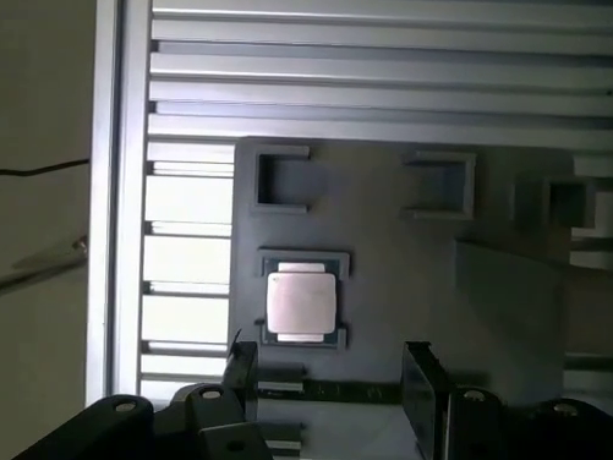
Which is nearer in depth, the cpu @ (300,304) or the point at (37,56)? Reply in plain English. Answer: Between the point at (37,56) and the cpu @ (300,304), the nearer to the camera turns out to be the cpu @ (300,304).
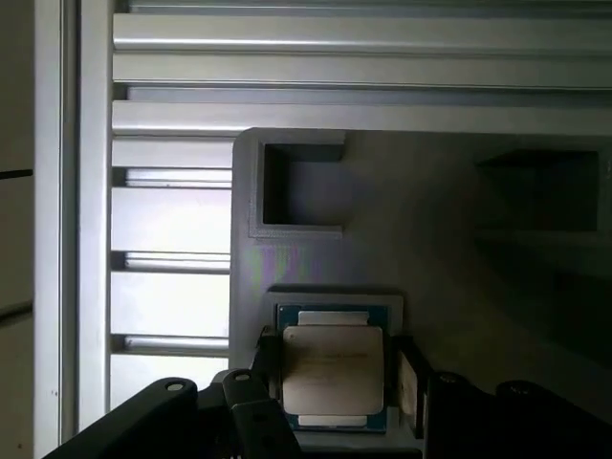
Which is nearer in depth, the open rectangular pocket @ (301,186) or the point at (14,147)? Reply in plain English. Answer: Between the point at (14,147) and the open rectangular pocket @ (301,186), the nearer to the camera turns out to be the open rectangular pocket @ (301,186).
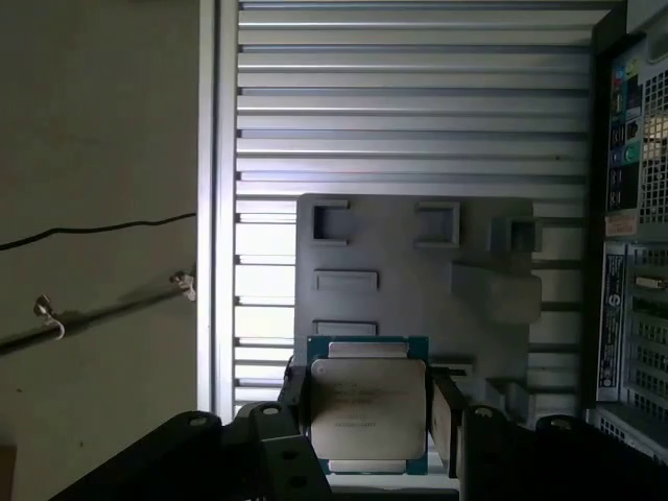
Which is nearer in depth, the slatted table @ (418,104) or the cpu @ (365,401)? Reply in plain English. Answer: Between the cpu @ (365,401) and the slatted table @ (418,104), the nearer to the camera turns out to be the cpu.
